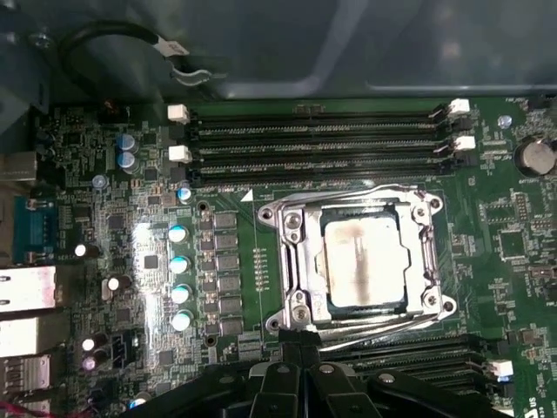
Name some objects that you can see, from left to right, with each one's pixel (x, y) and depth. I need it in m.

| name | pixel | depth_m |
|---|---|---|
| cylindrical capacitor | [85, 250] | 0.158 |
| black cable | [88, 32] | 0.121 |
| cylindrical capacitor | [92, 361] | 0.152 |
| cylindrical capacitor | [97, 340] | 0.157 |
| cylindrical capacitor | [120, 282] | 0.160 |
| cylindrical capacitor | [125, 142] | 0.170 |
| cylindrical capacitor | [126, 161] | 0.169 |
| cylindrical capacitor | [141, 398] | 0.163 |
| cylindrical capacitor | [177, 233] | 0.168 |
| cylindrical capacitor | [178, 265] | 0.166 |
| cylindrical capacitor | [180, 293] | 0.164 |
| cylindrical capacitor | [182, 320] | 0.163 |
| cylindrical capacitor | [184, 192] | 0.171 |
| green motherboard | [184, 279] | 0.173 |
| black RAM slot | [320, 156] | 0.188 |
| black RAM slot | [402, 134] | 0.195 |
| black RAM slot | [421, 170] | 0.194 |
| black RAM slot | [430, 117] | 0.197 |
| cylindrical capacitor | [533, 158] | 0.199 |

